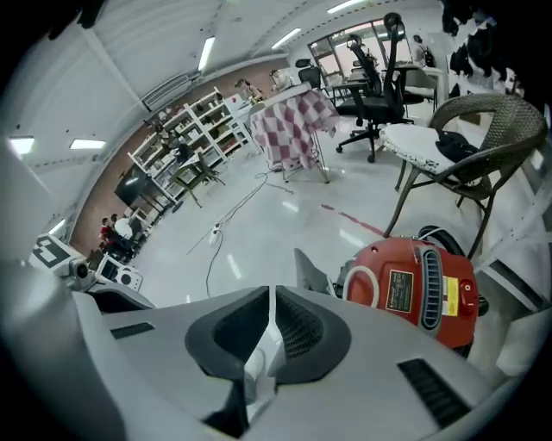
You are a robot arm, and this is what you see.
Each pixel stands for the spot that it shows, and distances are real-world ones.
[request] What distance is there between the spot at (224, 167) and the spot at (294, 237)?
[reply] 282 centimetres
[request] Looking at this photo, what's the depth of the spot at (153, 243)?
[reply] 228 centimetres
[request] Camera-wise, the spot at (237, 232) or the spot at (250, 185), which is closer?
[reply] the spot at (237, 232)
